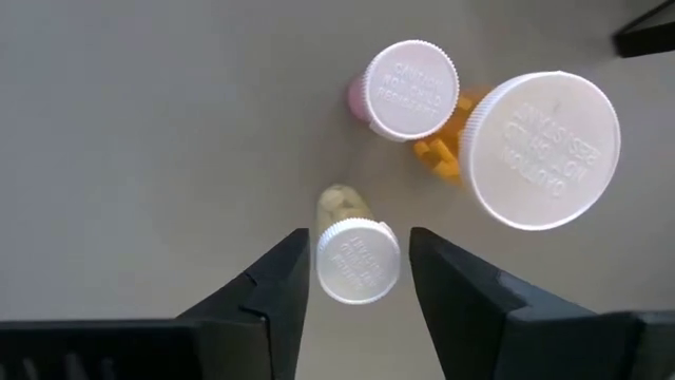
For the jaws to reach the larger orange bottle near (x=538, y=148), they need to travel 1.8 inches to the right, 1.3 inches up and 0.1 inches back.
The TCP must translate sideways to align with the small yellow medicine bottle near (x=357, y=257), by 0.2 inches to the left.
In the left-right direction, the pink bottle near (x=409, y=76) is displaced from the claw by 0.3 inches to the right.
